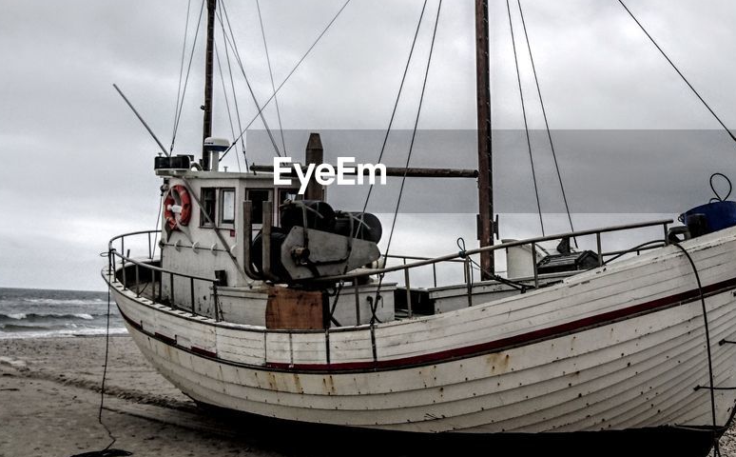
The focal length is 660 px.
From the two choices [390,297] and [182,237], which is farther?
[182,237]

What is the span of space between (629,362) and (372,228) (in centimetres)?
423

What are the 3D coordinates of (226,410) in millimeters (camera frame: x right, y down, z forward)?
(-2274, 2961, 11443)

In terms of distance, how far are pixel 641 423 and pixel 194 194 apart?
8.50m

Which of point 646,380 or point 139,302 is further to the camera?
point 139,302

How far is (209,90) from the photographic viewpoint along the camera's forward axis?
67.9ft

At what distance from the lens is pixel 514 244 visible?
6941 mm

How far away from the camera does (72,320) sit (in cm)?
4825

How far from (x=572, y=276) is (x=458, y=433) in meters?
2.36

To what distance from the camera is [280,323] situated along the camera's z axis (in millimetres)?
9463

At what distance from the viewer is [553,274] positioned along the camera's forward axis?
30.6 ft

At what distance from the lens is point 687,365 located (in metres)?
7.12

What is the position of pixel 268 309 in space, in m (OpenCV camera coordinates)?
(-1.37, 1.13, 9.66)

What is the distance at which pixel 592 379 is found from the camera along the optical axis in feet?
23.6

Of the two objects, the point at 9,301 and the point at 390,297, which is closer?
the point at 390,297

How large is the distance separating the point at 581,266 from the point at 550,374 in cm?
324

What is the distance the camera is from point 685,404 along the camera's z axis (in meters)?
7.28

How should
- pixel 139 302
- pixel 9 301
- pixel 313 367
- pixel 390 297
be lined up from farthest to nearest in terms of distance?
pixel 9 301
pixel 139 302
pixel 390 297
pixel 313 367

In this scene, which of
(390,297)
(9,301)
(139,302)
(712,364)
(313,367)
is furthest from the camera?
(9,301)

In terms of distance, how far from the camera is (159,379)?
19.9m

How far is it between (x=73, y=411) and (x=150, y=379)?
5.26 m

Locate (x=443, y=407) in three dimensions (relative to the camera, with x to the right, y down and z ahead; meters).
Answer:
(0.91, 2.10, 7.98)

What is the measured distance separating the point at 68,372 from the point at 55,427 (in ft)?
28.8
